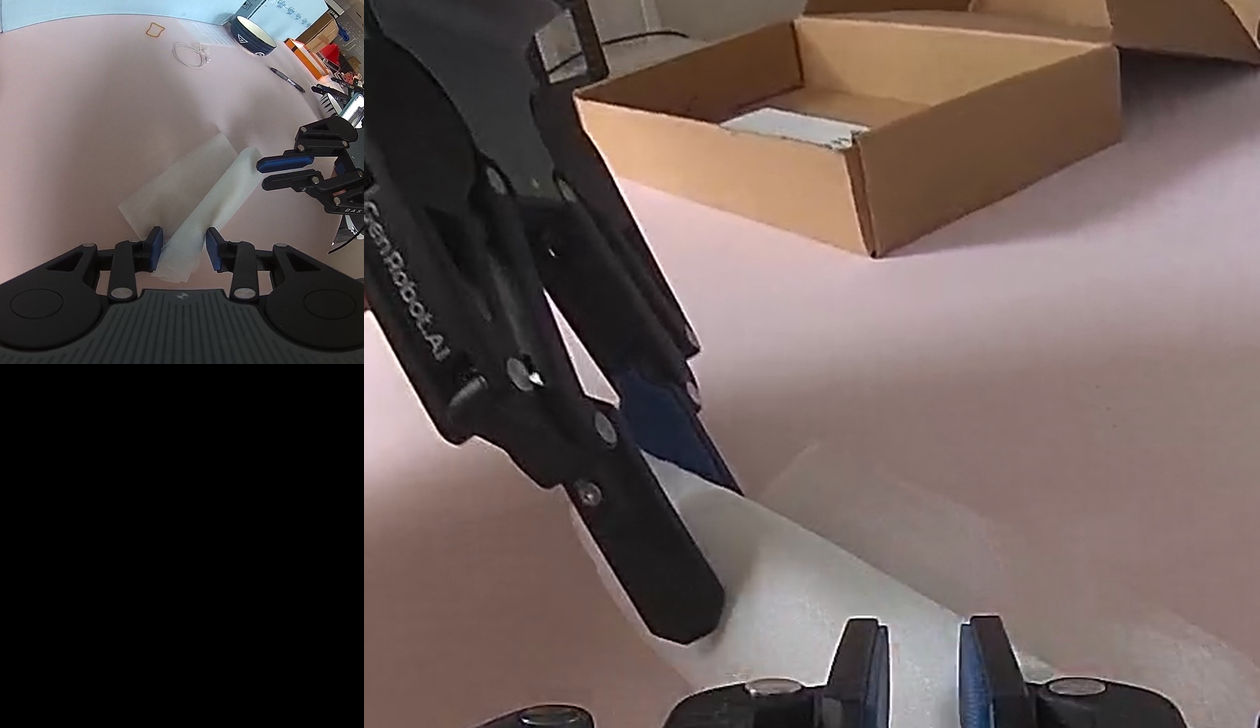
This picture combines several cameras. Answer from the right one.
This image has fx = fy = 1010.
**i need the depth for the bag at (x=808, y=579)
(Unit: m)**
Looks like 0.208 m.

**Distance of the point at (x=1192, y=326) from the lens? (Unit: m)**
Estimated at 0.317 m.

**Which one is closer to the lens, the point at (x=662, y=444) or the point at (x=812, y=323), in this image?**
I'd say the point at (x=662, y=444).

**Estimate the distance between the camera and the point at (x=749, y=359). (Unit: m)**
0.362 m.

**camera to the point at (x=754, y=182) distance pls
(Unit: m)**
Close to 0.460 m.

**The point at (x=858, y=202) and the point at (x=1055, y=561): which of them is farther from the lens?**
I'd go with the point at (x=858, y=202).

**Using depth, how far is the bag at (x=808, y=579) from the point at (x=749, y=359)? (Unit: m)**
approx 0.161 m

